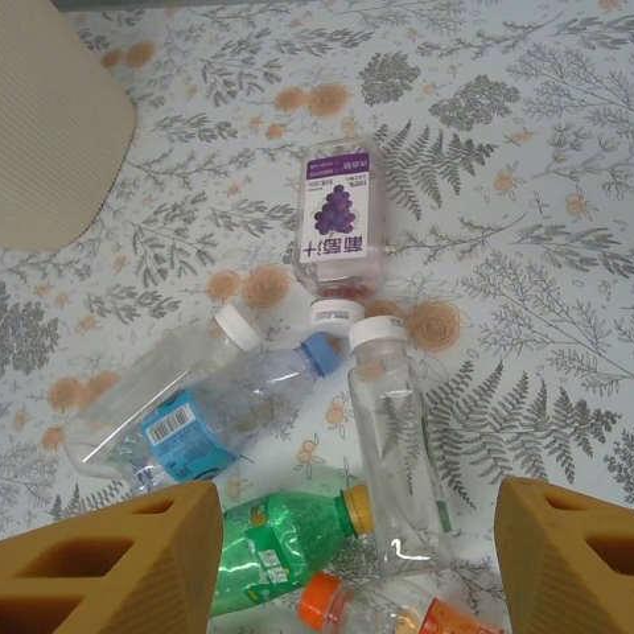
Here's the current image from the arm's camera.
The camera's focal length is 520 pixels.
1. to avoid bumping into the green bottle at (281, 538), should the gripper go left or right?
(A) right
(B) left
A
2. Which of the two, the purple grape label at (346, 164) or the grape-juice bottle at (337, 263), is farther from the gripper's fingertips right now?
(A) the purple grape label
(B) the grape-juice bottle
A
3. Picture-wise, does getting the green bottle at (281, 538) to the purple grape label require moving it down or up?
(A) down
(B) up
B
